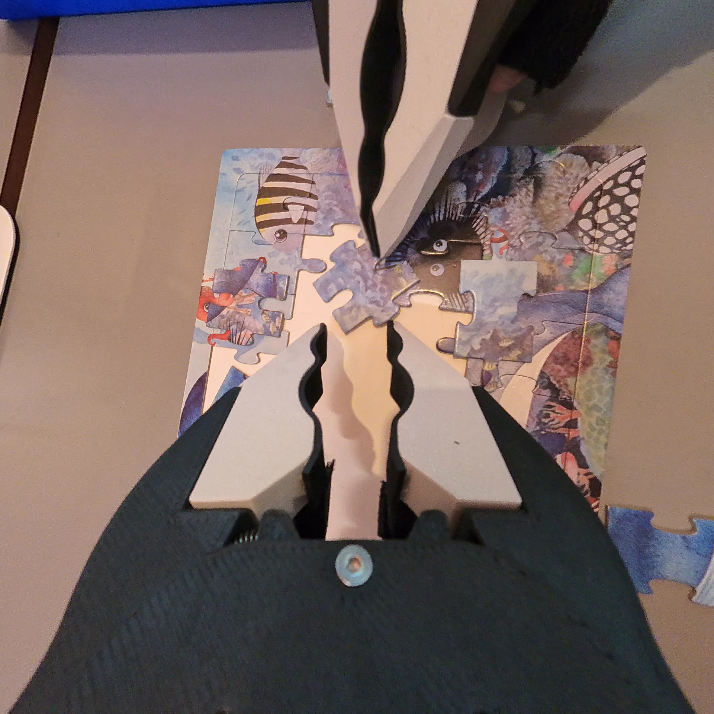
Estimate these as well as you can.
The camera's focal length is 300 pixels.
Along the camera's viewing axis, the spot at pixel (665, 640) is 12cm out.
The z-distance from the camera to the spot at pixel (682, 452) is 13cm.
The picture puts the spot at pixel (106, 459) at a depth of 19cm.
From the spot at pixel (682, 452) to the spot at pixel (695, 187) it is 11cm.
